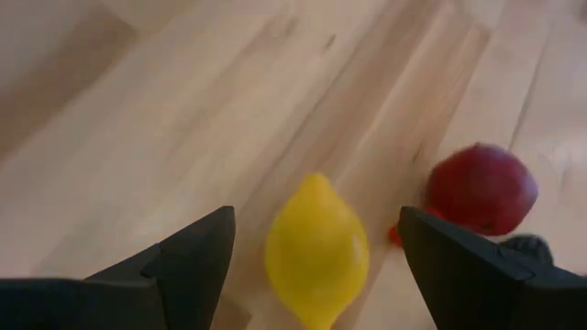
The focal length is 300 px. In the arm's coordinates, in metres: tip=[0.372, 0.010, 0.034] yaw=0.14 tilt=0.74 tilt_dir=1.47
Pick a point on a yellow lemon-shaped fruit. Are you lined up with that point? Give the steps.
Yellow lemon-shaped fruit: pixel (315, 252)
Going straight down, the gripper lands at: (318, 222)
Offset right in the picture: about -0.002 m
Offset up in the picture: about -0.011 m
Picture right, in the arm's axes = (cos(yaw), sin(yaw)) = (cos(0.14), sin(0.14)) = (0.990, 0.140)
Picture up, in the arm's axes = (-sin(yaw), cos(yaw)) = (-0.140, 0.990)
Move = offset right * picture right + offset up * picture up = -0.002 * (0.990, 0.140) + (-0.011) * (-0.140, 0.990) = (0.000, -0.011) m
Target = tip + move = (0.372, 0.010) + (0.000, -0.011) = (0.372, -0.001) m
Distance to move = sqrt(0.000^2 + (-0.011)^2) = 0.011 m
Lined up (within 0.02 m)? 0.011 < 0.02, so yes
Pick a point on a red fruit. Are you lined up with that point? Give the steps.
Red fruit: pixel (481, 187)
Going straight down, the gripper lands at: (318, 222)
Offset right in the picture: about 0.078 m
Offset up in the picture: about 0.019 m
Picture right, in the arm's axes = (cos(yaw), sin(yaw)) = (cos(0.14), sin(0.14)) = (0.990, 0.140)
Picture up, in the arm's axes = (-sin(yaw), cos(yaw)) = (-0.140, 0.990)
Move = offset right * picture right + offset up * picture up = 0.078 * (0.990, 0.140) + 0.019 * (-0.140, 0.990) = (0.075, 0.030) m
Target = tip + move = (0.372, 0.010) + (0.075, 0.030) = (0.447, 0.040) m
Distance to move = sqrt(0.075^2 + 0.030^2) = 0.081 m
Lined up (within 0.02 m)? 0.081 >= 0.02, so no
